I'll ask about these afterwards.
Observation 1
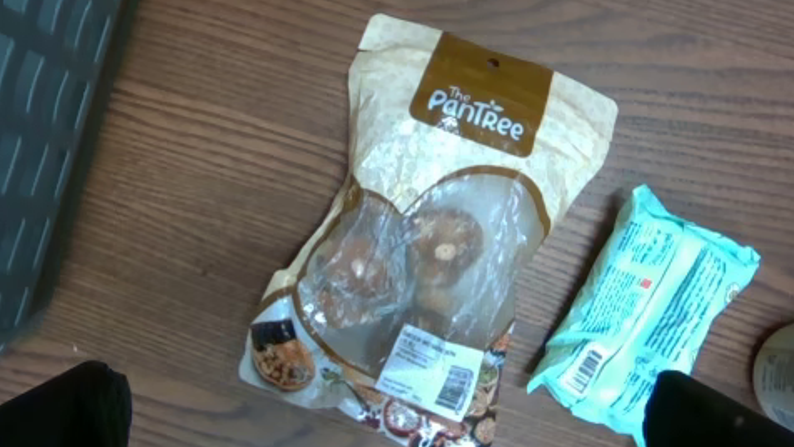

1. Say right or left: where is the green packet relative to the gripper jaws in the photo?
right
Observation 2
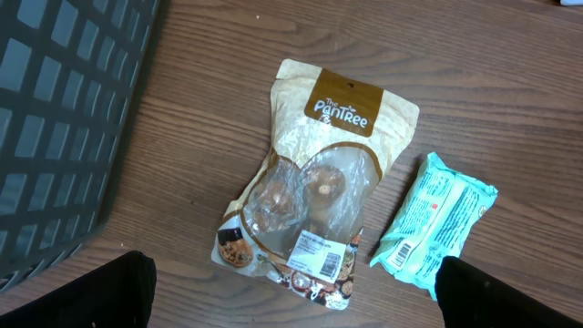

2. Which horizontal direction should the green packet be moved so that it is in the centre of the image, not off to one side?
left
